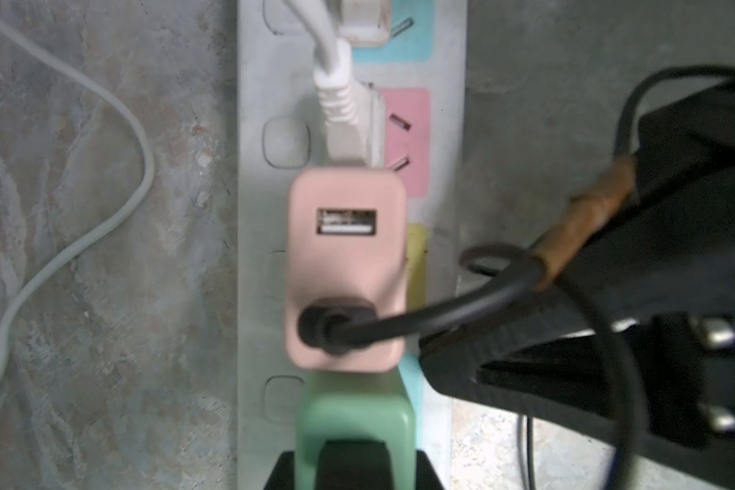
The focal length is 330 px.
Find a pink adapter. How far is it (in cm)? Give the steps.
Pixel: (346, 237)
Edge pixels: (286, 267), (405, 271)
Span in the image = √((405 - 286)² + (271 - 267)²) = 119 px
Actual span ≈ 2.5 cm
Depth = focal length × actual span / span in the image = 330 × 2.5 / 119 = 6.9 cm
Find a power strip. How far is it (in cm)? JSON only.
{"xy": [414, 69], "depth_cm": 11.7}
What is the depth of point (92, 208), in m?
0.146
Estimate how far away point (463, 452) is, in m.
0.146
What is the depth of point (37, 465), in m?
0.154
